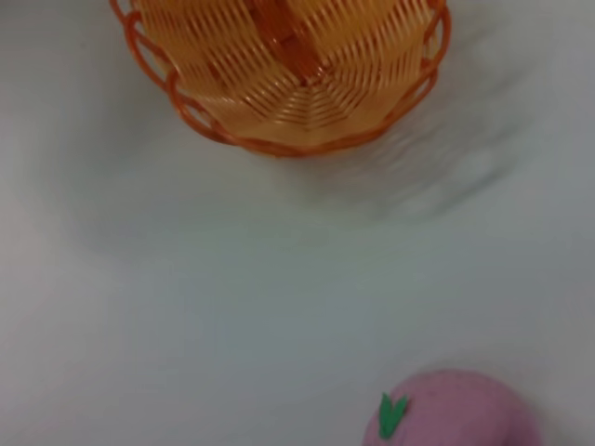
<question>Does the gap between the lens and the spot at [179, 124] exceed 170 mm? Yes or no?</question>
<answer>Yes</answer>
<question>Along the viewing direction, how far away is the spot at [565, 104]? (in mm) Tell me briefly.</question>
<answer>Roughly 241 mm.</answer>
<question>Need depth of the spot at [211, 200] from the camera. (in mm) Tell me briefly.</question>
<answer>251 mm.</answer>
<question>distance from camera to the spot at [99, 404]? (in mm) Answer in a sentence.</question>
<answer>Its depth is about 222 mm.</answer>
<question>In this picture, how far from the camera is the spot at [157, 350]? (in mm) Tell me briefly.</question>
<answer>Around 226 mm.</answer>
